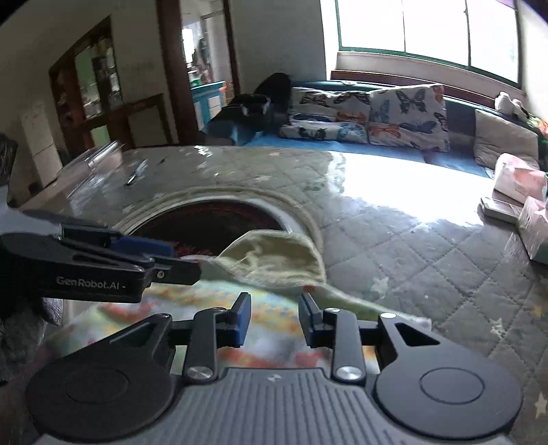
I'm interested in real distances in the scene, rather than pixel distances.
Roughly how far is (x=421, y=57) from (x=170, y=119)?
2753 millimetres

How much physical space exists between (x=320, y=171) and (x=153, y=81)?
2.76 meters

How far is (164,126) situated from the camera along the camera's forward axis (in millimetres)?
2486

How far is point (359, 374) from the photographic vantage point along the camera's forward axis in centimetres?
5.6

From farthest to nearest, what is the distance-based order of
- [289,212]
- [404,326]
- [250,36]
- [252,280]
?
[250,36] > [289,212] > [252,280] > [404,326]

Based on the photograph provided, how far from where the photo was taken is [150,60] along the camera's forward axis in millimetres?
2017

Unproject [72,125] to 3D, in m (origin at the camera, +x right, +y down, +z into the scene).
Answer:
(-3.465, -1.931, 3.027)

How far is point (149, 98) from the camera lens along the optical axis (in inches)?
85.87

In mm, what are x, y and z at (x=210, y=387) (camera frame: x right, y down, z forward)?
(-15, 34, 50)

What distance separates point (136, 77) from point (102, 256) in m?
3.15

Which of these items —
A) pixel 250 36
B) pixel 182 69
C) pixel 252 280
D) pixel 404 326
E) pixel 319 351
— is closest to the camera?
pixel 404 326

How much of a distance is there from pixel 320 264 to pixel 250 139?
1.50m

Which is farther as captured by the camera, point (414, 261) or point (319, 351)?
point (414, 261)

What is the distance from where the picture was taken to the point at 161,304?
20.0cm

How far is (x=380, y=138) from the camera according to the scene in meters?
1.47

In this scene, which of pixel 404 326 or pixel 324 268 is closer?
pixel 404 326

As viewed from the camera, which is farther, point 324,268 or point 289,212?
point 289,212

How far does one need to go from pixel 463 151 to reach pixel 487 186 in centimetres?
148.9

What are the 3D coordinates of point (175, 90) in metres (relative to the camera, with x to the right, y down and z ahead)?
(-1.035, -1.545, 2.216)

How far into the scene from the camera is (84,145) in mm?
2951

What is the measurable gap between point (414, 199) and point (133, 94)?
320.3cm

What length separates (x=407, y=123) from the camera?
142.1 centimetres

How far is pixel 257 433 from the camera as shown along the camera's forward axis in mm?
37
